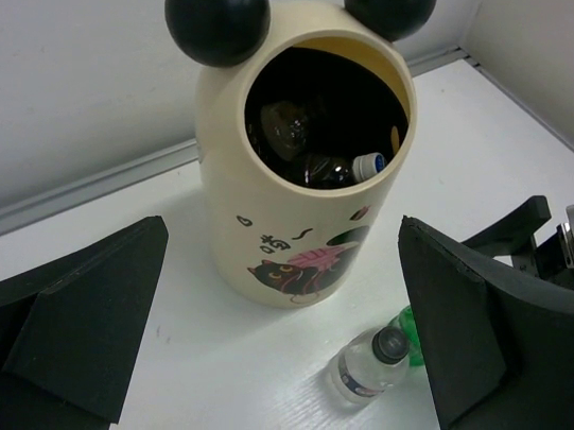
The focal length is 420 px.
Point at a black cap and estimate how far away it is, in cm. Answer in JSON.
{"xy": [390, 342], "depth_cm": 36.2}
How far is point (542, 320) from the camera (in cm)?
6.4
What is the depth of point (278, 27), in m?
0.31
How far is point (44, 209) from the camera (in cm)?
57.7
